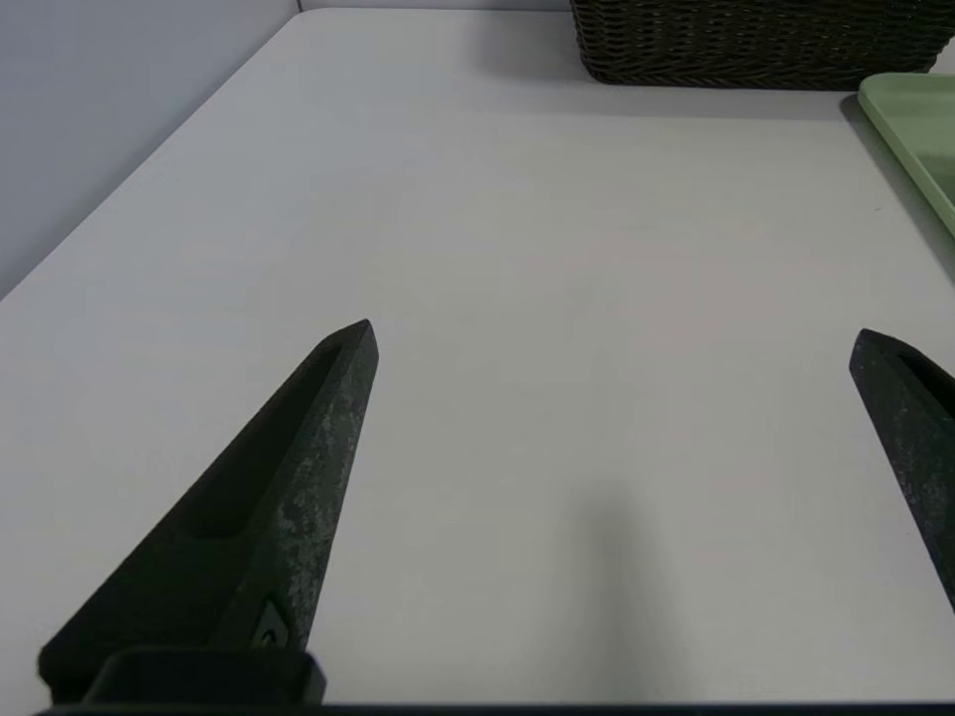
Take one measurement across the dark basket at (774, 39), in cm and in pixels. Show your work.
Real size ≈ 23.8 cm
Edges: (578, 45), (945, 45)
Apparent size = 945 - 578 = 367 px
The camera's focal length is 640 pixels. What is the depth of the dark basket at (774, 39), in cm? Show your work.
Depth = focal length × real size / apparent size = 640 × 23.8 / 367 = 41.5 cm
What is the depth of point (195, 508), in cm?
7.7
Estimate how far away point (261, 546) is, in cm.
7.3
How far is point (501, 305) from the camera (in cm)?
27.2
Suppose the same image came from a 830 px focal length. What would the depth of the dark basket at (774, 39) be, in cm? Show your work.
Depth = focal length × real size / apparent size = 830 × 23.8 / 367 = 53.8 cm
